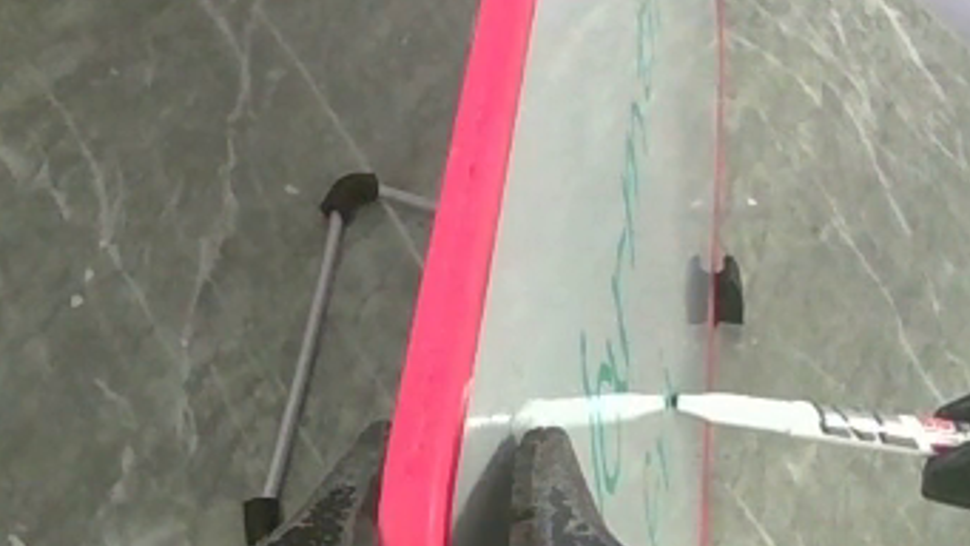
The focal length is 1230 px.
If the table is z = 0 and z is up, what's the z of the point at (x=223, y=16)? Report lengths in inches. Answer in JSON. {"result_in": 0.0}
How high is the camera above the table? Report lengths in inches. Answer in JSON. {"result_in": 13.4}
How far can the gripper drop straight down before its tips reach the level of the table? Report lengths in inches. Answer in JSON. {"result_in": 8.6}
